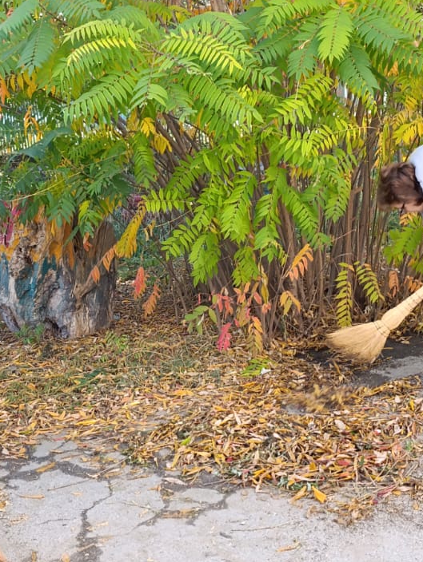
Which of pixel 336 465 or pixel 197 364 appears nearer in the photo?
pixel 336 465

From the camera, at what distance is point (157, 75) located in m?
4.00

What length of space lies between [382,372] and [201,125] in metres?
2.07

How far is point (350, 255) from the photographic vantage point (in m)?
6.07

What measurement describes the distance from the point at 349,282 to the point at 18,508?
3043 millimetres

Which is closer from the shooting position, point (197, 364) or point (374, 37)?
point (374, 37)

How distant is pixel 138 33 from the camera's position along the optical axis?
4.14 meters

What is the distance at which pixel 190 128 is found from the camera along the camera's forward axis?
5.50 metres

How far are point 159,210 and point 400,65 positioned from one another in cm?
173

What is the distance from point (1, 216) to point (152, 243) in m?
1.31

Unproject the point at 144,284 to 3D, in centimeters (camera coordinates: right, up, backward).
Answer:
(-51, -2, -625)

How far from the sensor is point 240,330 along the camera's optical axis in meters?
5.80

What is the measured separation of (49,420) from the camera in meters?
5.11

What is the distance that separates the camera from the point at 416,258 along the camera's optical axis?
6033 millimetres

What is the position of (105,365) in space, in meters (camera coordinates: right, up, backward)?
(-0.77, -0.61, -5.99)

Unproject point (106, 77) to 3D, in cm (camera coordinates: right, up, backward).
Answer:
(-53, 102, -412)

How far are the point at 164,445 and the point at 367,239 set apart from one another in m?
2.39

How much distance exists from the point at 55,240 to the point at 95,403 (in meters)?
1.56

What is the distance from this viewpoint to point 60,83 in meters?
4.23

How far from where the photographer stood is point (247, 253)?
5.30m

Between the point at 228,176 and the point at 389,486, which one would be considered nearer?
the point at 389,486
